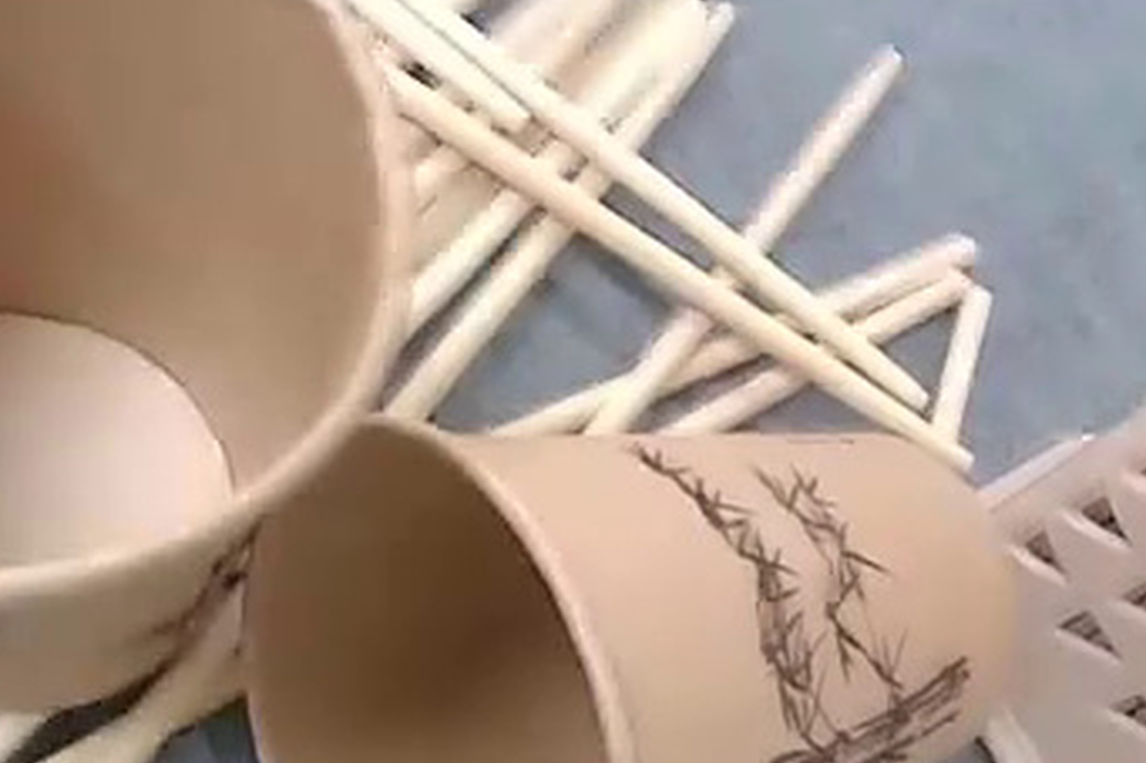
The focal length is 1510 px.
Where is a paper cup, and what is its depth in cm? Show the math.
Location: (515, 636)
Edge pixels: (253, 690), (1003, 690)
Apparent size = 1003 - 253 = 750 px
Actual size ≈ 10.9 cm
Distance = focal length · actual size / apparent size = 1510 · 10.9 / 750 = 21.9 cm
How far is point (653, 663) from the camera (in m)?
0.163
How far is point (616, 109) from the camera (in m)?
0.282
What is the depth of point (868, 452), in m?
0.234
